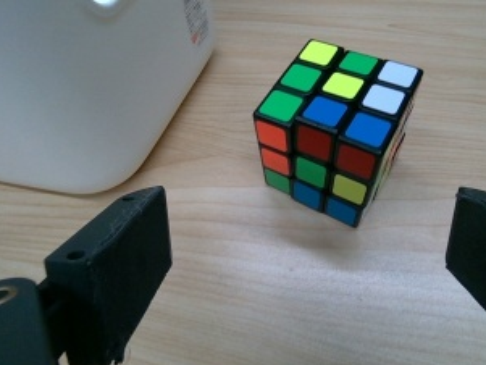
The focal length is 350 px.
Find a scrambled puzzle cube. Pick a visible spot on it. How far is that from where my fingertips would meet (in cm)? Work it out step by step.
Where the fingertips would meet: pixel (308, 214), depth ≈ 11.2 cm
Scrambled puzzle cube: pixel (331, 113), depth ≈ 13.9 cm
Forward = object depth − fingertip depth = 13.9 − 11.2 = 2.7 cm
Right of the fingertips ≈ 1.2 cm
Down from the fingertips ≈ -3.8 cm
Total distance = √(forward² + right² + down²) = √(2.7² + 1.2² + (-3.8)²) = 4.8 cm
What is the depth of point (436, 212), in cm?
17.7
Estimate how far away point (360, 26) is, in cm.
28.0
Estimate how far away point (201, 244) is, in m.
0.175
